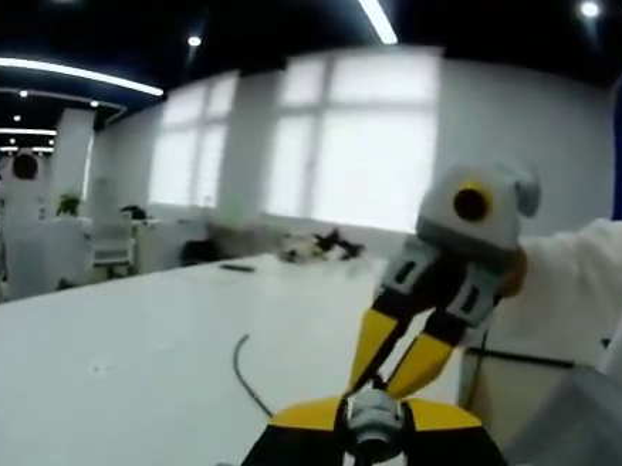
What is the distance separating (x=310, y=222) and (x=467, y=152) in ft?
4.79

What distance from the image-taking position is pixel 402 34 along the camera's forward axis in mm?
2228

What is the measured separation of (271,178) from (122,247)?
162.6 cm

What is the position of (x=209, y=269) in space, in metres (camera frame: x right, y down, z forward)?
(-0.475, 0.156, 1.333)

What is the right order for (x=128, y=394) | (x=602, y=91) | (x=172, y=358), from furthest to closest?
(x=602, y=91)
(x=172, y=358)
(x=128, y=394)

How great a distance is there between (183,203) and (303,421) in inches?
146.01

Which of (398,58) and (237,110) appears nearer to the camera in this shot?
(398,58)

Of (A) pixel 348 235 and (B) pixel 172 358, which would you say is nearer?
(B) pixel 172 358

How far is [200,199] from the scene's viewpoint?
10.789ft

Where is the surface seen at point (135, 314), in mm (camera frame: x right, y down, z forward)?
(-508, 209, 725)

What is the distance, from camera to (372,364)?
0.505 ft

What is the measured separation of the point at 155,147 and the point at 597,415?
452.9 centimetres

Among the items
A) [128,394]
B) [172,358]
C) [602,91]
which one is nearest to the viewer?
[128,394]

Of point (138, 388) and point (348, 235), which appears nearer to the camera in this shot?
point (138, 388)

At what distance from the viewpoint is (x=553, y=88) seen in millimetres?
1647

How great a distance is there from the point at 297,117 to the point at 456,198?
276.0cm

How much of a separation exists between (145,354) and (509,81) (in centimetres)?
276.5

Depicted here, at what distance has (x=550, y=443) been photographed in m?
0.15

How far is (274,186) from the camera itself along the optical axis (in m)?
2.84

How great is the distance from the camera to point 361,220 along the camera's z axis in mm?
2478

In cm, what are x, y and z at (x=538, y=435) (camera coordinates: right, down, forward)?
(20.9, 19.3, 17.4)

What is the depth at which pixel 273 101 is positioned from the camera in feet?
9.31

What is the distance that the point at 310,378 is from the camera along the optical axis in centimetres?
53.2
